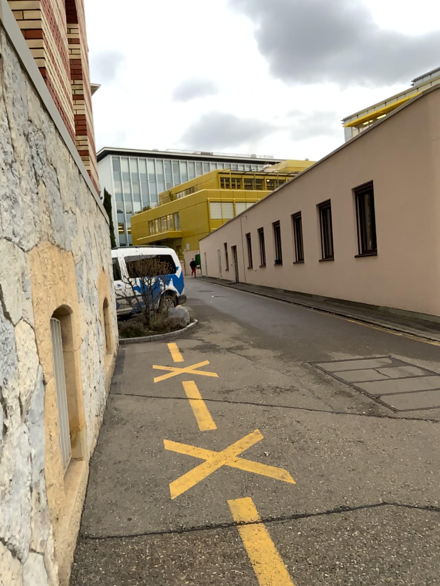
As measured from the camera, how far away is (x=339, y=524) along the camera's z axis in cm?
261

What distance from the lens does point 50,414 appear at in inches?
84.6

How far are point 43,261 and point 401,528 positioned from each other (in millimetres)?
2290

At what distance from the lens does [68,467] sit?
117 inches

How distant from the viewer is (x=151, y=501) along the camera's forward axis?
2.93m

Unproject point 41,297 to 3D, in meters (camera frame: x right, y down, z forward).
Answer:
(-0.82, 0.05, 2.26)

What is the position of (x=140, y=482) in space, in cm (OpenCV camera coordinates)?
(-51, 127, 316)

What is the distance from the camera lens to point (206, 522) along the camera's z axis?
2.68 metres

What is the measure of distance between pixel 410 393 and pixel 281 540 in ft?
9.38

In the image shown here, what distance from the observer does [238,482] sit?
3.13 meters

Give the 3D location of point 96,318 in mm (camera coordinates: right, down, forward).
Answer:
(-1247, 321, 4973)

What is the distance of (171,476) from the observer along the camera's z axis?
10.6 ft

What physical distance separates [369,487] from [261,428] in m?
1.26

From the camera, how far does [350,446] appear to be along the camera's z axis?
143 inches

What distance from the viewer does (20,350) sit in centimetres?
169

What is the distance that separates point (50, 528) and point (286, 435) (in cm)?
231
